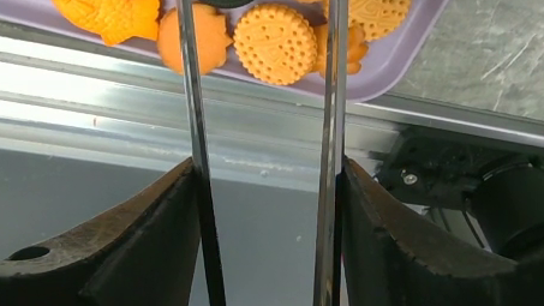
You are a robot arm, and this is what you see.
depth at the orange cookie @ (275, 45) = 25.6 centimetres
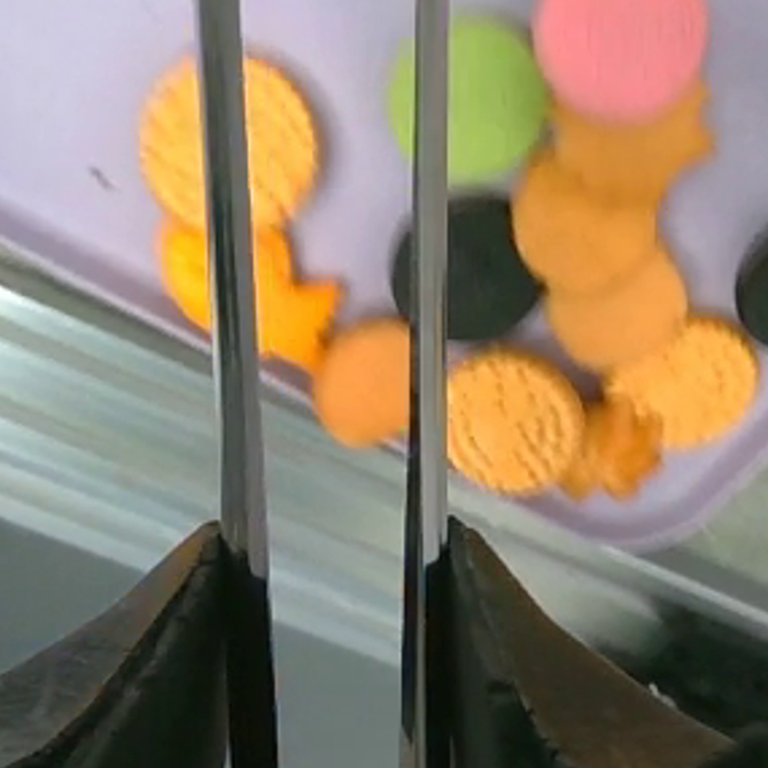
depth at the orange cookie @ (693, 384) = 32.9 centimetres
